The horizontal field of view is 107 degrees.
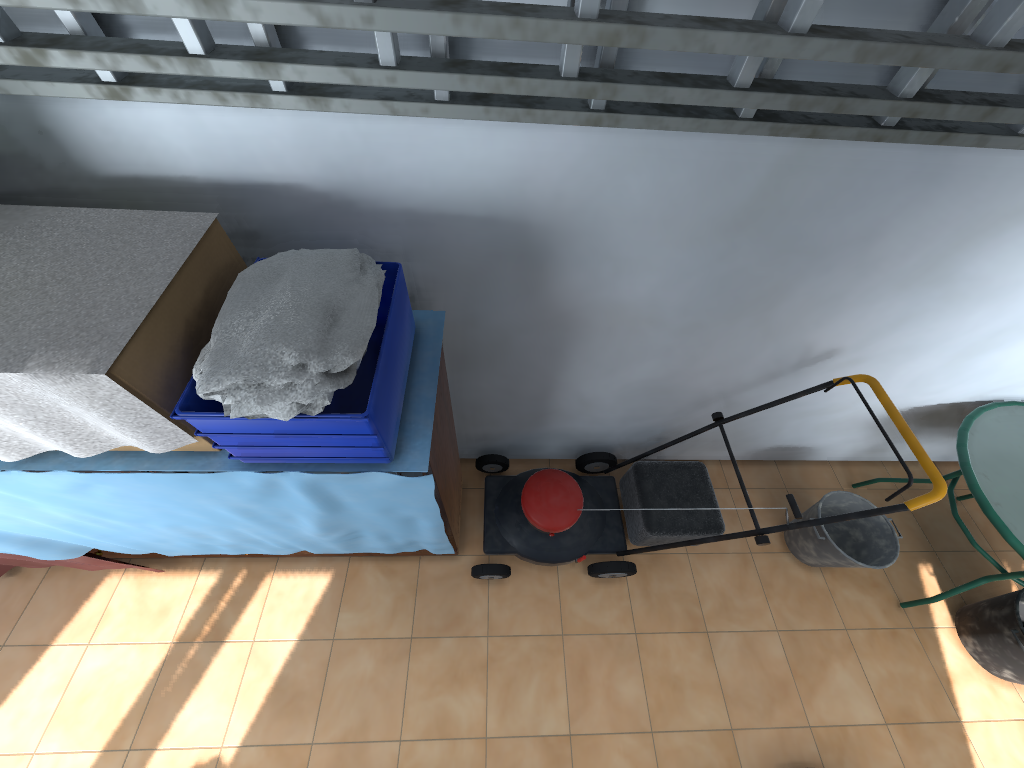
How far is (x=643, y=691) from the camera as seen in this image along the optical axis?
161.7 cm

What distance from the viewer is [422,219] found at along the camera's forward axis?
931 mm

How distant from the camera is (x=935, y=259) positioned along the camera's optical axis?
1057 millimetres

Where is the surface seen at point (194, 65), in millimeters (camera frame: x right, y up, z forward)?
(-473, 475, 569)

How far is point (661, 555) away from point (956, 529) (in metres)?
1.682

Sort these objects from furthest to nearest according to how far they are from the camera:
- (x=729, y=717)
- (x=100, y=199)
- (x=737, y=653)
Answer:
(x=737, y=653) > (x=729, y=717) > (x=100, y=199)

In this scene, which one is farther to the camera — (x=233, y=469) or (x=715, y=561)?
(x=715, y=561)

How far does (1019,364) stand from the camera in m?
1.482

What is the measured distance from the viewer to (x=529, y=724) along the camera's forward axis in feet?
5.046

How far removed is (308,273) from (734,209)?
965mm

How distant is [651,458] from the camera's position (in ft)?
7.216

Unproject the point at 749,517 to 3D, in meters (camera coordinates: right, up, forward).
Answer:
(1.280, -0.720, 2.057)

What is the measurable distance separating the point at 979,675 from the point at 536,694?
2.002 metres

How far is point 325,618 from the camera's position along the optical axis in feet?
5.574

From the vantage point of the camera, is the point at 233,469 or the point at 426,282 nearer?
the point at 233,469

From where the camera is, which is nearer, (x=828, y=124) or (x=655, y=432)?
(x=828, y=124)

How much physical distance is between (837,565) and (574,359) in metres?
1.623

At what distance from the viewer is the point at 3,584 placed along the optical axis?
1.703 m

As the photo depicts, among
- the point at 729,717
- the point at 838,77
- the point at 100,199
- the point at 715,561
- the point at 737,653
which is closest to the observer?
the point at 838,77

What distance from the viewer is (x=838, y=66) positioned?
693 millimetres

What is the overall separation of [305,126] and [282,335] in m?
0.463

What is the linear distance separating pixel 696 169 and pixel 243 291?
952 millimetres

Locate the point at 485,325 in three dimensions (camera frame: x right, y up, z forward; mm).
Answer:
(-87, 191, 1247)
